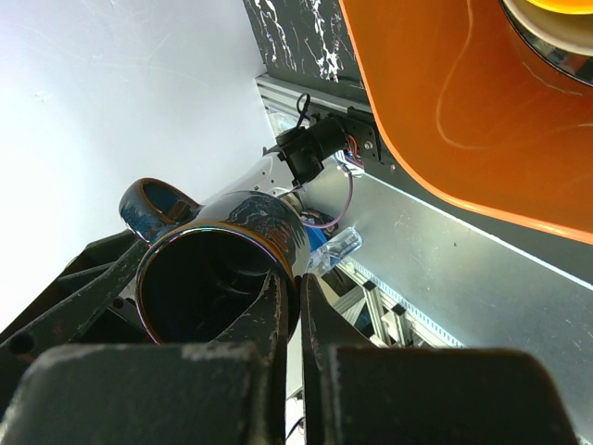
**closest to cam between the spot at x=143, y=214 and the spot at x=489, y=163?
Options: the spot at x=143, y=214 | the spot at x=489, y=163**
the spot at x=143, y=214

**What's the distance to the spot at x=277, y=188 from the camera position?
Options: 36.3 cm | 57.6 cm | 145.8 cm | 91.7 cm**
57.6 cm

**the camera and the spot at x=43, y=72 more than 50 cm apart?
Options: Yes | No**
Yes

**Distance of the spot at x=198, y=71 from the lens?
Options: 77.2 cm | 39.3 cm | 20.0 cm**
77.2 cm

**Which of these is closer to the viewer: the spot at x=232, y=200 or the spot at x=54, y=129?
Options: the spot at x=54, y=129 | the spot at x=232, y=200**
the spot at x=232, y=200

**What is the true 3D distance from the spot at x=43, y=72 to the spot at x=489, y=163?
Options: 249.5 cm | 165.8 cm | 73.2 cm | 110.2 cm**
73.2 cm

